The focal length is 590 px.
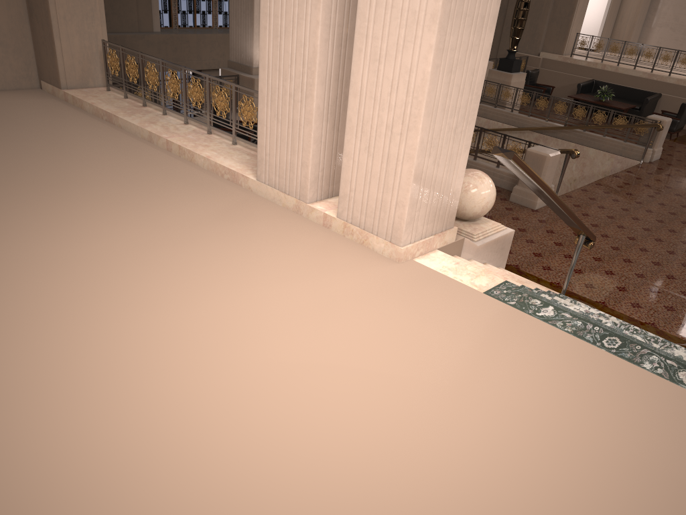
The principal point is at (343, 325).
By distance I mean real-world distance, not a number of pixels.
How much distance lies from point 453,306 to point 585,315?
112cm

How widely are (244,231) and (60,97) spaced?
472 centimetres

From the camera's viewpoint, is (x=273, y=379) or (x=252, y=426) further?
(x=273, y=379)

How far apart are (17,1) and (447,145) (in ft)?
21.2

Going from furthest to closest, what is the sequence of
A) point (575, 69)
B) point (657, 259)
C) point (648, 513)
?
point (575, 69) > point (657, 259) > point (648, 513)

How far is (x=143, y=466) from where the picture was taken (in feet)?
8.44

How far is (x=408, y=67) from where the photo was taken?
3.94m

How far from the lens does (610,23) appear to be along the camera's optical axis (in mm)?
19770

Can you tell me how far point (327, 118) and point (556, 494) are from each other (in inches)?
135

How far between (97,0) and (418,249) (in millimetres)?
5882

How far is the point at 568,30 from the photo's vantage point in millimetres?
16617

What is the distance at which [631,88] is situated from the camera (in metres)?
15.6

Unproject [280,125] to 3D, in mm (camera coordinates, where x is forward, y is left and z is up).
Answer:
(4999, 531, 1695)

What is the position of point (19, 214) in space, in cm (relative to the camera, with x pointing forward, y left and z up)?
(462, 254, 86)

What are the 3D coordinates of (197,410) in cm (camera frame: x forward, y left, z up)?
(291, 72, -42)

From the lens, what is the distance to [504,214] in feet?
27.8

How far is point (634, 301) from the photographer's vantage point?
655cm

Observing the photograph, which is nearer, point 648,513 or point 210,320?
point 648,513

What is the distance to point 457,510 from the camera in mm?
2536

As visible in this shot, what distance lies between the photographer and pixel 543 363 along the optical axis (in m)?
3.57

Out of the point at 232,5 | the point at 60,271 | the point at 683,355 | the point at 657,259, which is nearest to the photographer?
the point at 60,271

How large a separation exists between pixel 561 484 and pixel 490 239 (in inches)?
127

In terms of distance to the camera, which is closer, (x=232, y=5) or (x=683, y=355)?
(x=683, y=355)
